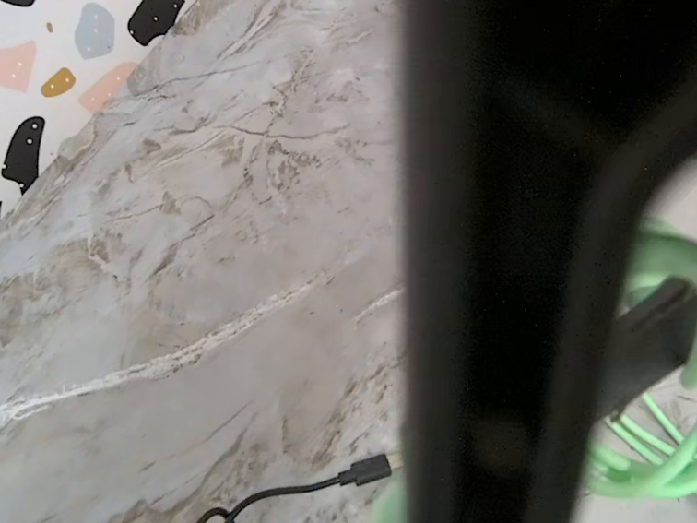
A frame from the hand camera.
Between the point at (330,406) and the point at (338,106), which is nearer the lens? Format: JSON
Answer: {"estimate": "point at (330,406)"}
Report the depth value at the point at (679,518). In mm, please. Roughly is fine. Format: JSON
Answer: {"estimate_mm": 234}
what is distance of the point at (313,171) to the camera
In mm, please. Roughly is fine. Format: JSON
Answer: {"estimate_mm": 401}
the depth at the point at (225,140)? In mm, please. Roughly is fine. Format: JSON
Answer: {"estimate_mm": 442}
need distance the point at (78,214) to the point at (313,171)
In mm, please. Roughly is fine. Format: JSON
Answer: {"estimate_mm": 160}
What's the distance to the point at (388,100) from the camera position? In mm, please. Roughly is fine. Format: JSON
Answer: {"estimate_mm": 414}
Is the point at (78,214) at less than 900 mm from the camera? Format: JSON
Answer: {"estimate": true}
